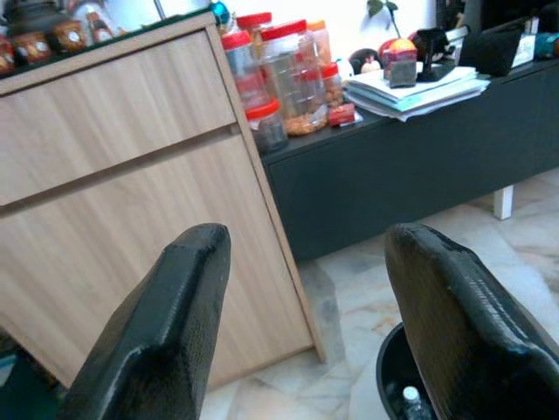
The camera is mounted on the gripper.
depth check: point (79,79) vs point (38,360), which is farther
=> point (38,360)
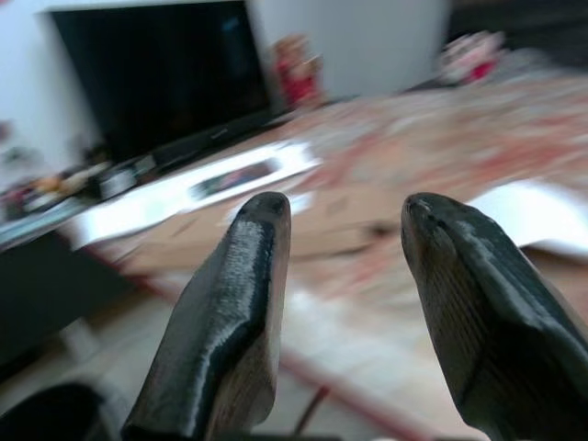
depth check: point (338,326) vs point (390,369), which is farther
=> point (338,326)
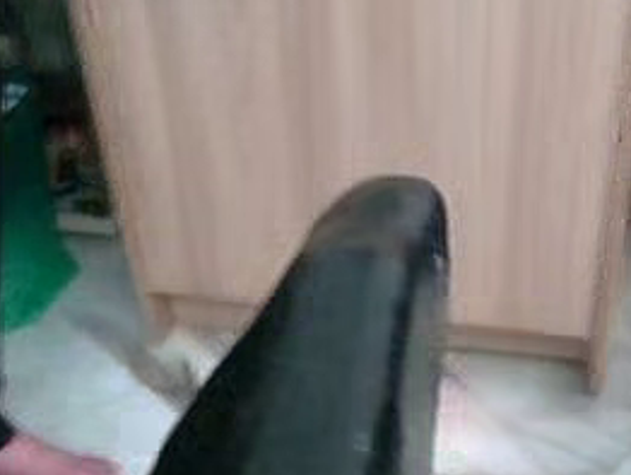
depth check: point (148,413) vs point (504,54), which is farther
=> point (148,413)
